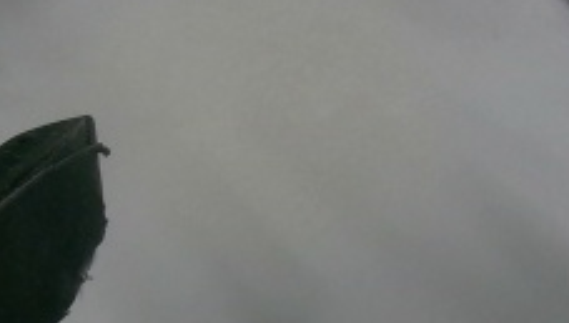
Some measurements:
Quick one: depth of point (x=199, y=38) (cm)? 26.0 cm.
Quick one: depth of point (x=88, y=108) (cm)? 24.2 cm.
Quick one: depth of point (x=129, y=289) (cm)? 19.0 cm.
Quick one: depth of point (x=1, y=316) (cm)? 6.6 cm.
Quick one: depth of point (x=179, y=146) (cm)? 22.3 cm.
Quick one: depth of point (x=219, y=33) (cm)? 26.1 cm.
